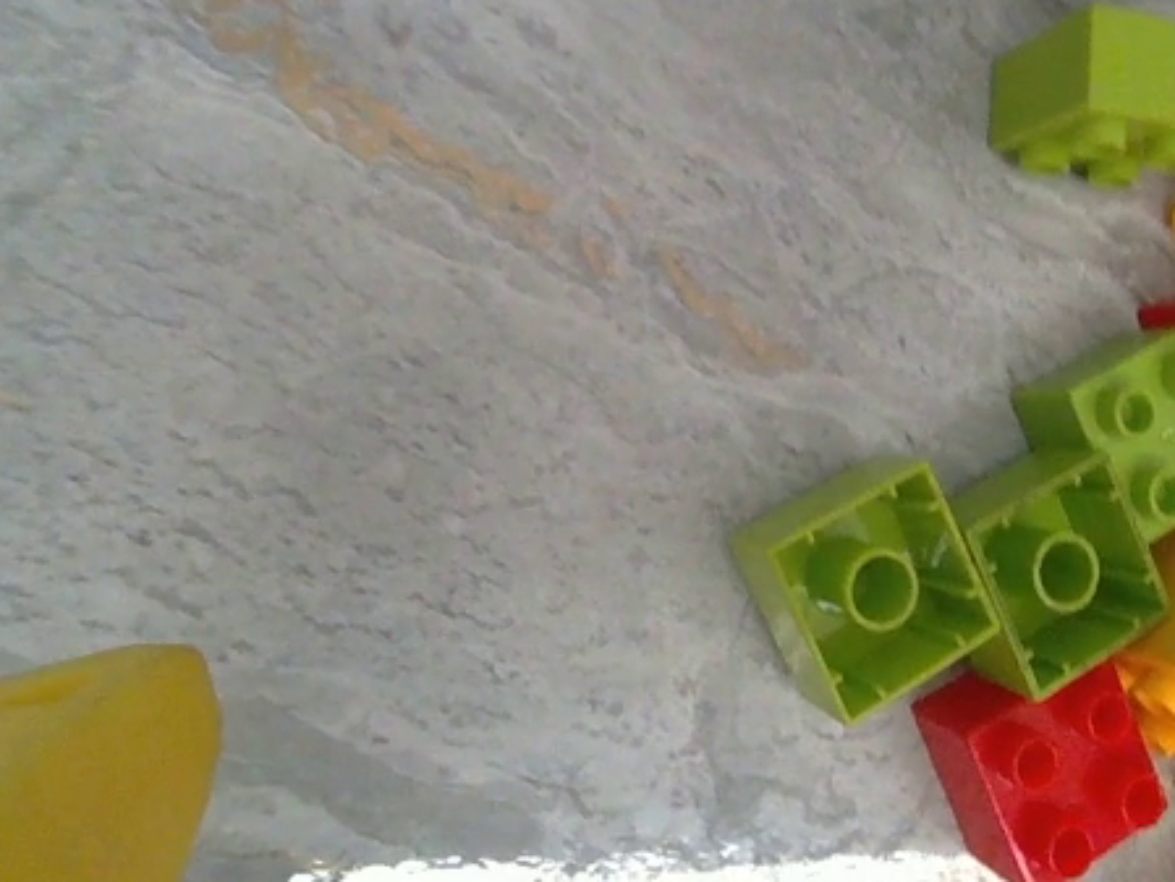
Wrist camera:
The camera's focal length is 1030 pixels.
direction to move the lime green lego located at (1144, 401) to reach the lime-green plastic brick located at (859, 577), left or right: left
Vertical direction in the photo, the lime green lego located at (1144, 401) to the lime-green plastic brick located at (859, 577): down.
